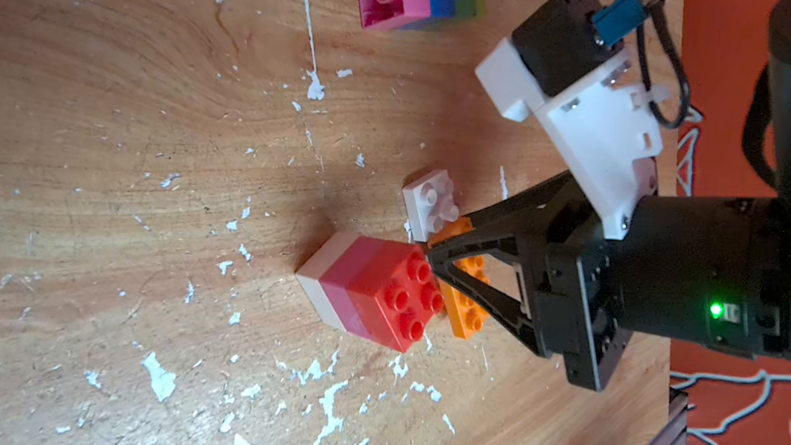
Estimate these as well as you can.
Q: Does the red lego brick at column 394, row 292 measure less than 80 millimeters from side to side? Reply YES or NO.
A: YES
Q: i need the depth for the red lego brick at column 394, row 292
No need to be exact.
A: 192 millimeters
